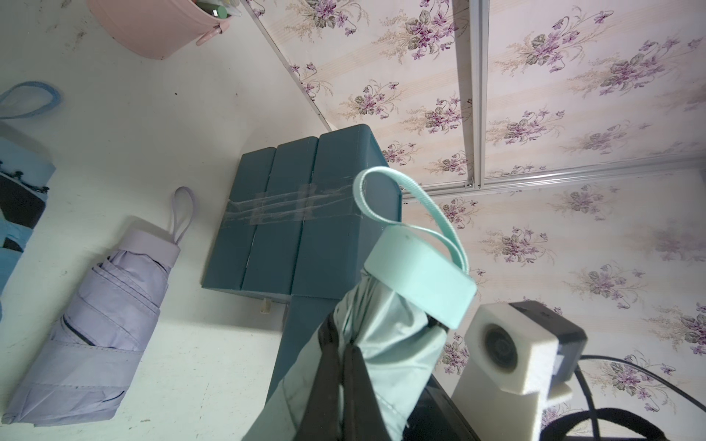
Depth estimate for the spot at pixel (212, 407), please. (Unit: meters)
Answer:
Close to 0.345 m.
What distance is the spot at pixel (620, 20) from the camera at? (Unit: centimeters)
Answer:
It's roughly 46.3 cm from the lens.
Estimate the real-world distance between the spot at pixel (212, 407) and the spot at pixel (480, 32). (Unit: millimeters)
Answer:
~745 mm
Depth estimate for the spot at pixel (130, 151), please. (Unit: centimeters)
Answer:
Estimated at 27.9 cm.
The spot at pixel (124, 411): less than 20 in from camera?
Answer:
yes
